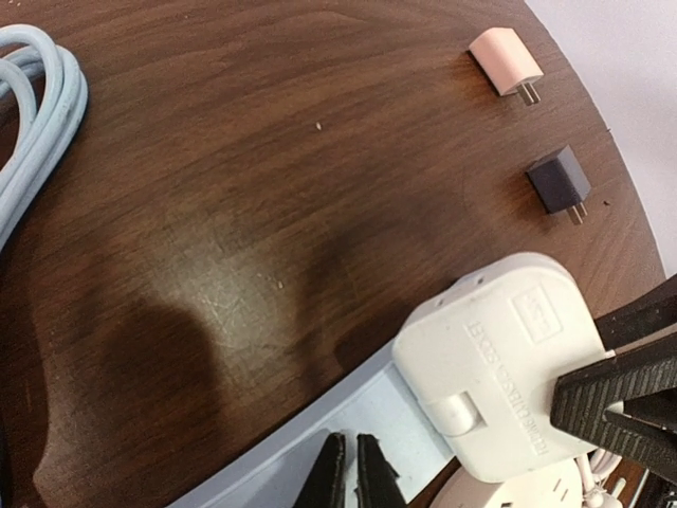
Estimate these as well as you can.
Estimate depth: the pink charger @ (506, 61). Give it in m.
0.194 metres
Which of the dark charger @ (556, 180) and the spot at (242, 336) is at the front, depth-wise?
The spot at (242, 336)
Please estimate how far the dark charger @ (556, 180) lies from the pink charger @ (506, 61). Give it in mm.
86 millimetres
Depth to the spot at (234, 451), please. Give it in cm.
10.8 centimetres
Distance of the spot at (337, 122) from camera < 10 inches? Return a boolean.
True
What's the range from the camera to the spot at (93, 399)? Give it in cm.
9.2 centimetres
